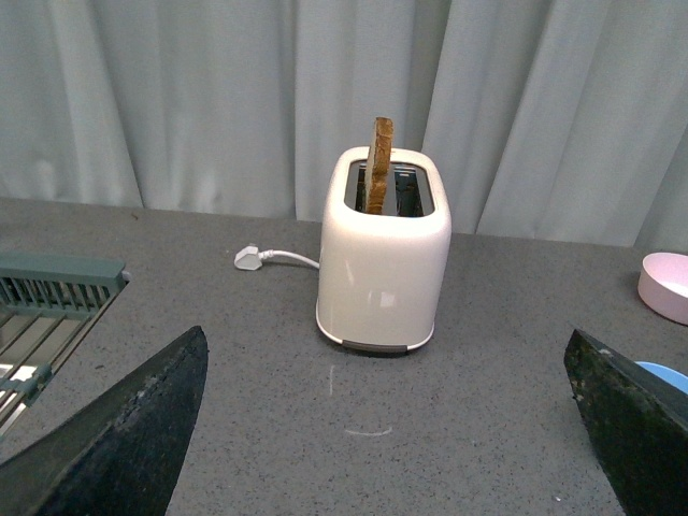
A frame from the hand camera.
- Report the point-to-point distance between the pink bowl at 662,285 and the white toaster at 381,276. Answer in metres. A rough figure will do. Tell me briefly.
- Straight line: 0.39 metres.
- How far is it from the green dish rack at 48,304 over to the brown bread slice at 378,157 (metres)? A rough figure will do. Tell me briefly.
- It comes to 0.51 metres.
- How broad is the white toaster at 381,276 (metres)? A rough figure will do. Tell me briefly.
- Maybe 0.12 metres.
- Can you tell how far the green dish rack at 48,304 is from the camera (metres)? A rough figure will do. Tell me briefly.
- It's about 0.59 metres away.
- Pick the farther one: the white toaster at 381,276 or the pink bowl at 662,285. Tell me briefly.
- The farther one is the pink bowl.
